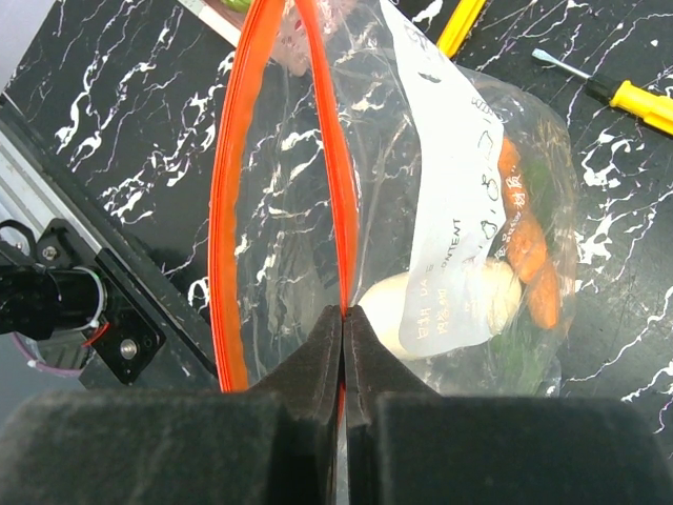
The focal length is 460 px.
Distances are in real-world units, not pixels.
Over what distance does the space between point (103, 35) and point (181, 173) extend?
0.631 feet

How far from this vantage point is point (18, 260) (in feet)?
1.28

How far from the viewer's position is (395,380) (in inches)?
3.36

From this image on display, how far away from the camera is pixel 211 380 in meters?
0.45

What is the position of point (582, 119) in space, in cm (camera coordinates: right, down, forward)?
(18.4, -10.0, 33.6)

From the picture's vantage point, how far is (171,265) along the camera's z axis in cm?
46.1

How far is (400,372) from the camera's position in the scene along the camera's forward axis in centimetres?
9.0

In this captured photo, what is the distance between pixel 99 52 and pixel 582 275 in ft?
1.75

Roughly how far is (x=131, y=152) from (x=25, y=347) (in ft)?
0.85

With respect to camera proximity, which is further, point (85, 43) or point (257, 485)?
point (85, 43)

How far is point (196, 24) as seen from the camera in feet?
1.51

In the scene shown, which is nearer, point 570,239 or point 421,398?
point 421,398

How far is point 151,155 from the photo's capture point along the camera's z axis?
47.5 centimetres

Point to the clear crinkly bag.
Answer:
[396,126]

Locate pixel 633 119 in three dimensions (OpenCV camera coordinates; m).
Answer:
(0.216, -0.097, 0.323)

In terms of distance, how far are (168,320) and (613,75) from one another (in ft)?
1.45

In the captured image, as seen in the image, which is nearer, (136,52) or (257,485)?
(257,485)

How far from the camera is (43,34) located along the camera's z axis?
0.54m
